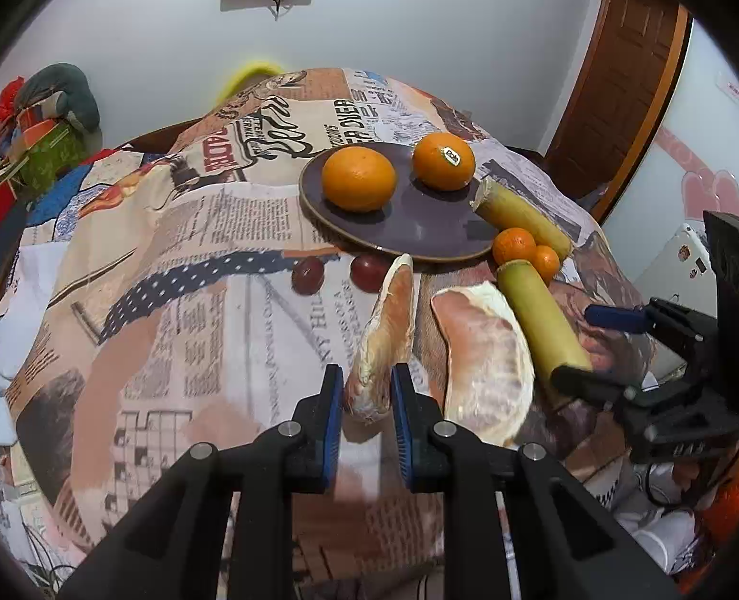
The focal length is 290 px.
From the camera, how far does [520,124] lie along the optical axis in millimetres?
1693

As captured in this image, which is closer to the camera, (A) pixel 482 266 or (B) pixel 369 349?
(B) pixel 369 349

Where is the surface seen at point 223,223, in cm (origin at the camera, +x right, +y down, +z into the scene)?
(-11.7, -6.1, 20.9)

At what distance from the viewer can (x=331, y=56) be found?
106.2cm

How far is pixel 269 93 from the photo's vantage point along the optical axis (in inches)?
18.01

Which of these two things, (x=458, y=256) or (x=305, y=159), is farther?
(x=305, y=159)

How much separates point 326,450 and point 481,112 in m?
2.107

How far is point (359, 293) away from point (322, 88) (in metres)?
0.528

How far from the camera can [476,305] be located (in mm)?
183

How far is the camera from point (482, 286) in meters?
0.198

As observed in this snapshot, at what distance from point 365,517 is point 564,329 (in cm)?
15.7

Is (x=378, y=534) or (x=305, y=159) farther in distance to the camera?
(x=305, y=159)

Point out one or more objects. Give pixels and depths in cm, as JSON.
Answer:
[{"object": "purple plate", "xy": [416, 225], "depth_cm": 25.1}, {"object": "newspaper-print cloth", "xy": [202, 297], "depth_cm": 16.3}, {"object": "peeled pomelo wedge", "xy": [385, 335], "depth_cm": 13.0}]

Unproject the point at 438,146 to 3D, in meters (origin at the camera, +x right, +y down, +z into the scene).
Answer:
(0.067, -0.151, 0.255)

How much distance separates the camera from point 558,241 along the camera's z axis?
8.79 inches

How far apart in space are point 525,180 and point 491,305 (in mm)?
336

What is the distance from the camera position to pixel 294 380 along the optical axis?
145mm

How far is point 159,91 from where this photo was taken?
0.853m
